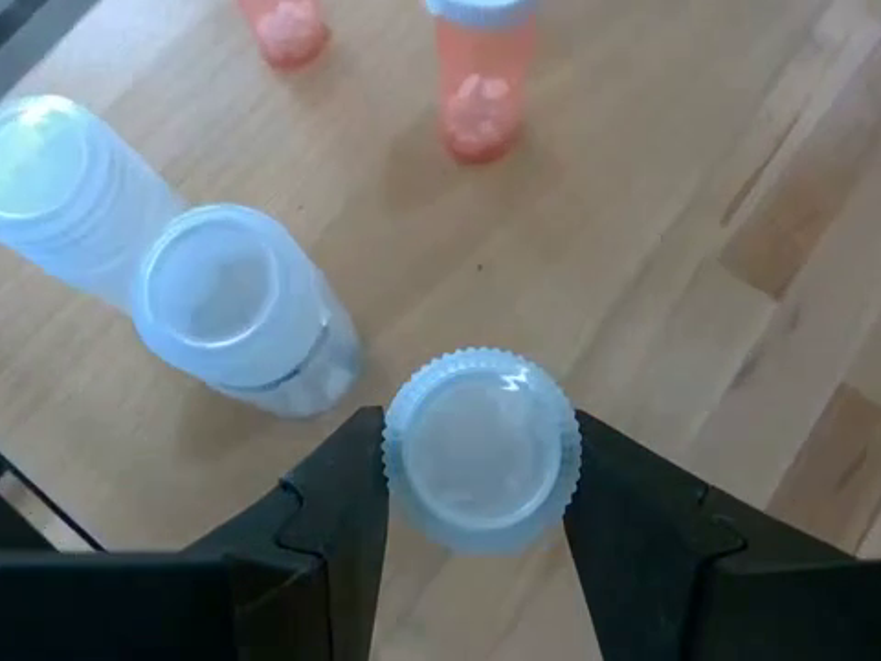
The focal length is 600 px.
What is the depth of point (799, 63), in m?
0.339
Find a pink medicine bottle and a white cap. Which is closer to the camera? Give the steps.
Pink medicine bottle: pixel (476, 140), depth ≈ 16.5 cm
White cap: pixel (481, 421), depth ≈ 9.4 cm
Depths: 9.4 < 16.5
Closer: white cap
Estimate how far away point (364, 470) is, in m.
0.078
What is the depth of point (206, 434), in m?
0.158
